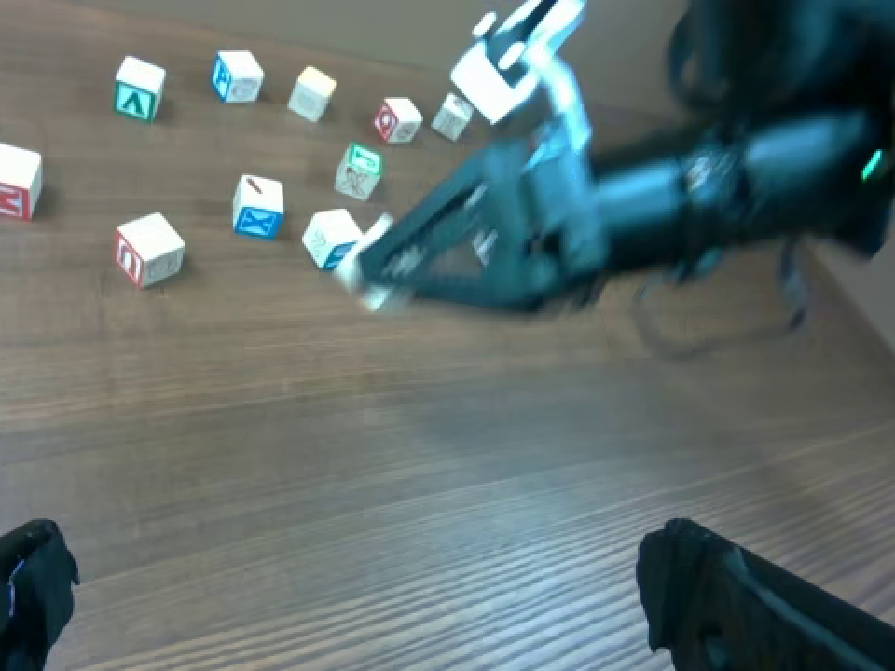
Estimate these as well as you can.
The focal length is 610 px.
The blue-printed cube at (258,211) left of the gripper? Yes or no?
Yes.
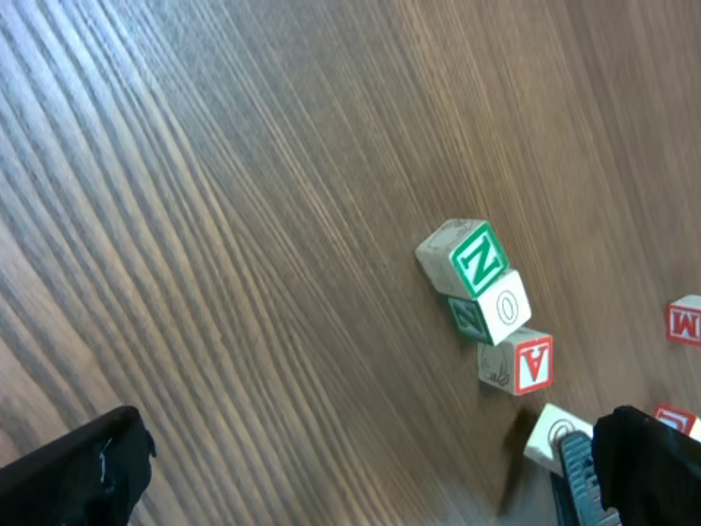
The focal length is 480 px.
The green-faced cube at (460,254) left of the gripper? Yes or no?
No.
